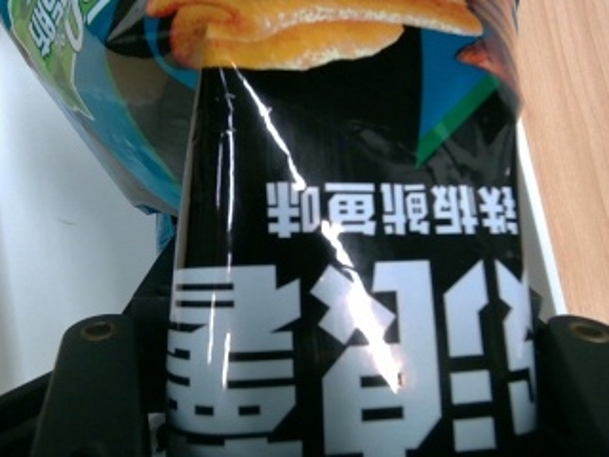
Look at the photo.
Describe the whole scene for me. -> A shiny, mostly black package with large white Chinese characters fills the middle of the view, appearing upside down, with a picture of golden food near the top. Dark gripper parts are at the lower left and right. Behind them are a white surface on the left, more colourful packaging at the upper left, and a wood-look surface on the right.
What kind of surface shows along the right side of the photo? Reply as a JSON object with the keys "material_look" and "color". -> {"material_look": "wood grain", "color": "light brown"}
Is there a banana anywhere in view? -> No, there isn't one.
Give me the depth of the point @ (19,237). Give it in centimeters. -> 16.0 cm.
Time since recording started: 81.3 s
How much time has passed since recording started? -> 81.3 s
